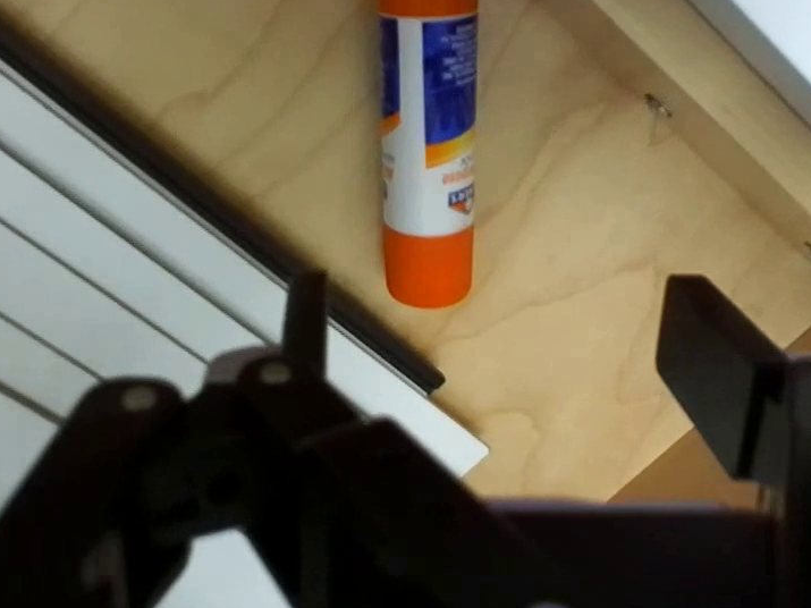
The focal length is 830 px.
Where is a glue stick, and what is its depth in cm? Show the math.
Position in the image: (428, 124)
Endpoints: (382, 124), (475, 124)
Size in pixels = 475 - 382 = 93 px
Real size ~ 2.6 cm
Depth = focal length * real size / size in pixels = 830 * 2.6 / 93 = 23.2 cm
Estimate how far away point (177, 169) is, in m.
0.246
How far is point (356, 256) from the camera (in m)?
0.267
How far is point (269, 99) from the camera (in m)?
0.242
